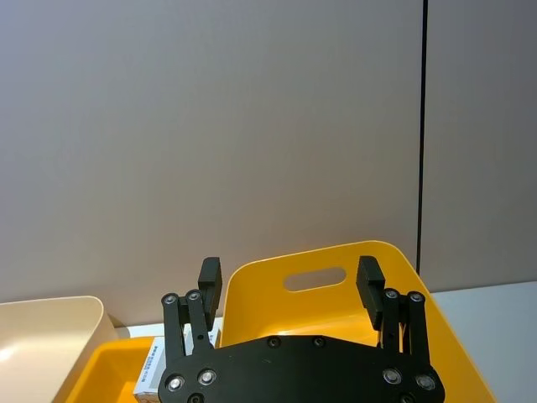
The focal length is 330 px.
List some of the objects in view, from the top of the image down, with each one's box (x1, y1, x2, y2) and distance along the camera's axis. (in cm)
1. yellow plastic bin: [221, 241, 495, 403]; 42.3 cm
2. beige plastic bin: [0, 296, 117, 403]; 50.7 cm
3. white cardboard box: [133, 323, 220, 403]; 30.0 cm
4. yellow plastic bin: [66, 338, 154, 403]; 40.0 cm

